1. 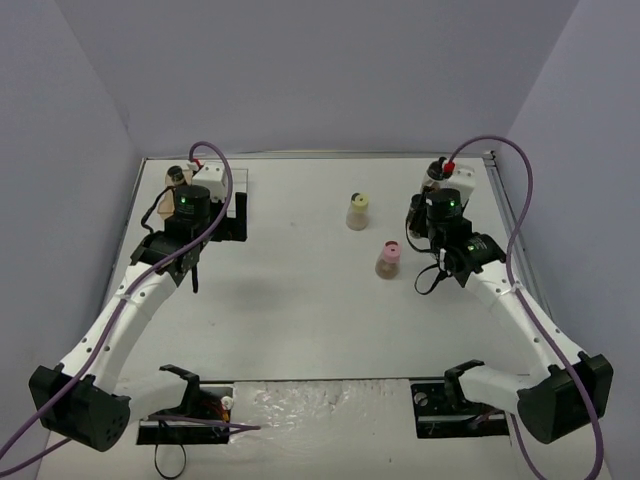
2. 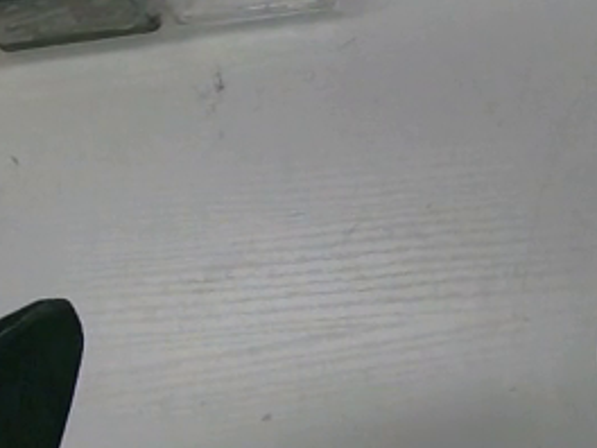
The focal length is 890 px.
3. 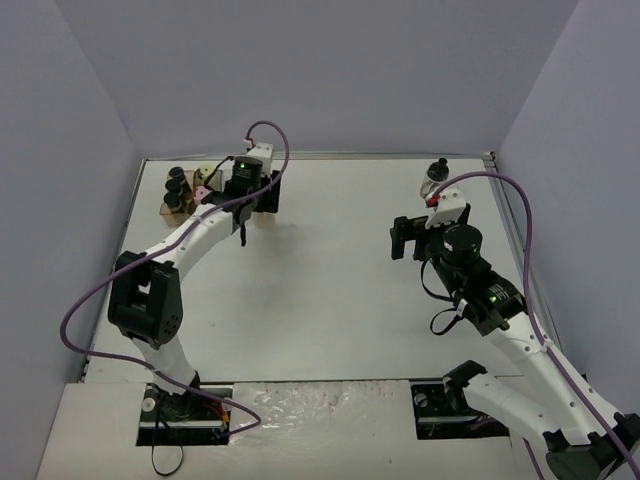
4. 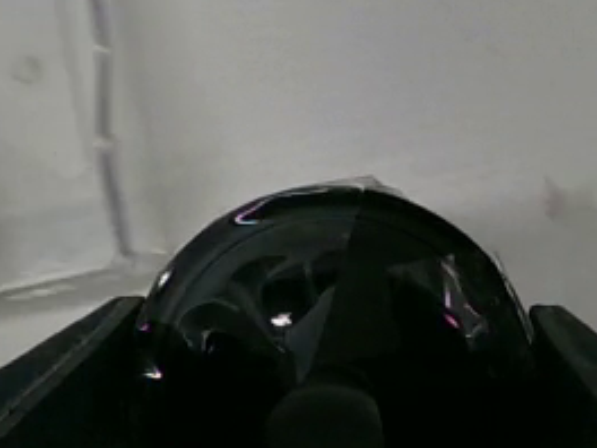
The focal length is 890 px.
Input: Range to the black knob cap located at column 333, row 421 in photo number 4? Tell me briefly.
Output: Close to 12.0 cm.
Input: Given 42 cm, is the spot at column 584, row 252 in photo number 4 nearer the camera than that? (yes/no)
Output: yes
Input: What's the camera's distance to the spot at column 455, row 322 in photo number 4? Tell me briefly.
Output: 12.7 cm from the camera.
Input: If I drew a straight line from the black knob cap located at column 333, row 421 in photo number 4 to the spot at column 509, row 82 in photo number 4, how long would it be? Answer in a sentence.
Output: It comes to 19.2 cm.
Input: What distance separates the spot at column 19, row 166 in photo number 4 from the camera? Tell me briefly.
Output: About 30.4 cm from the camera.
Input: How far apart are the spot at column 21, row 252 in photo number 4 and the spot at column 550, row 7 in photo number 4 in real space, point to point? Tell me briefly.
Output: Around 19.3 cm.
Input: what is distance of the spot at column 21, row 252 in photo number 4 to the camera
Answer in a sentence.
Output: The depth is 30.2 cm.
